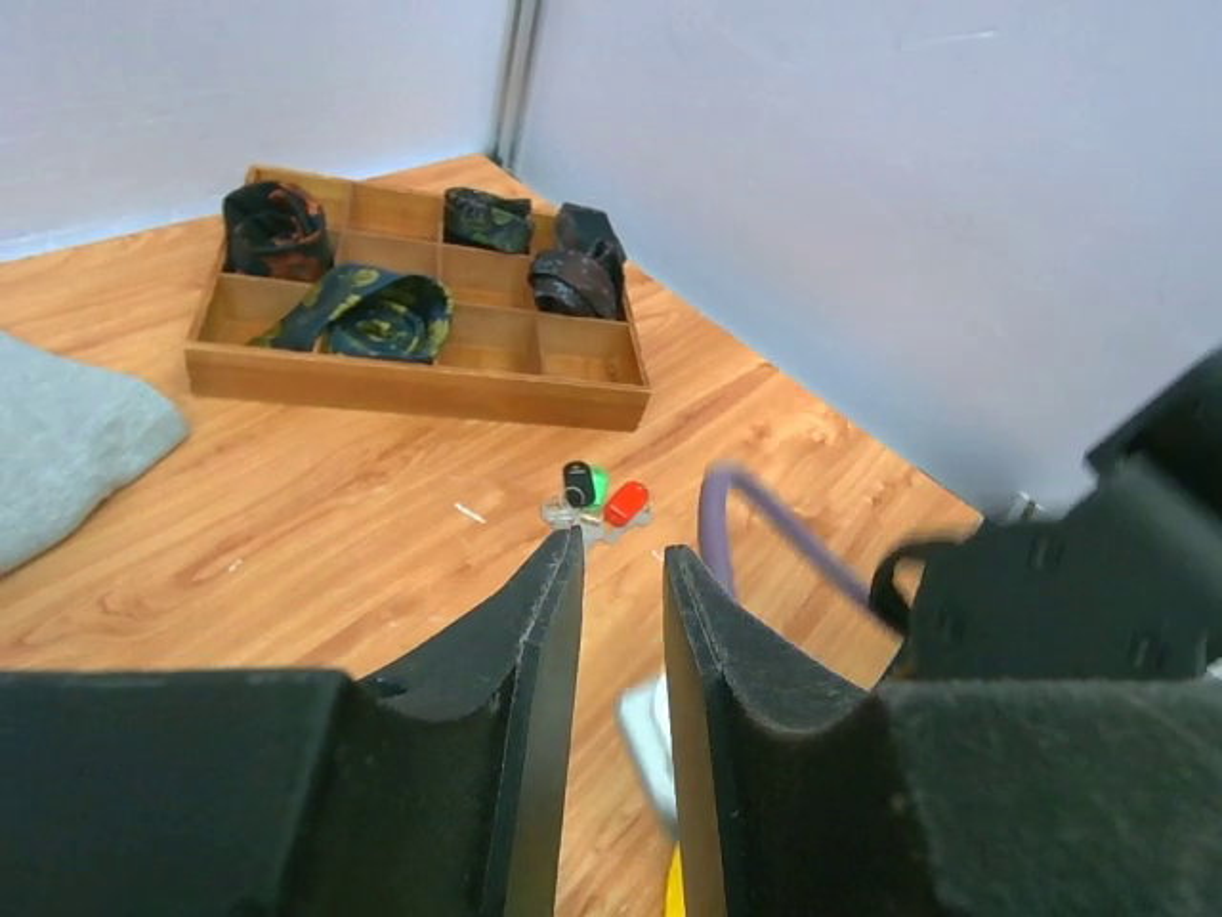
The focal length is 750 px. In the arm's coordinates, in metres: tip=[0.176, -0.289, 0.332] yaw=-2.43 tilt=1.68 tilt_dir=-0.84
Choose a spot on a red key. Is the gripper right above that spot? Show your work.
Red key: at (631, 497)
Spot straight below the gripper: below the image
Gap right in the image ≈ 0.083 m
Gap up in the image ≈ 0.311 m
Image right, in the arm's axes = (cos(yaw), sin(yaw)) = (cos(-2.43), sin(-2.43)) = (-0.757, -0.653)
Image up, in the arm's axes = (-sin(yaw), cos(yaw)) = (0.653, -0.757)
Move = gap right × image right + gap up × image up = 0.083 × (-0.757, -0.653) + 0.311 × (0.653, -0.757) = (0.140, -0.290) m
Target = tip + move = (0.176, -0.289) + (0.140, -0.290) = (0.316, -0.579) m
Distance to move = √(0.140² + (-0.290)²) = 0.322 m
Lined up (within 0.02 m)? 0.322 ≥ 0.02, so no
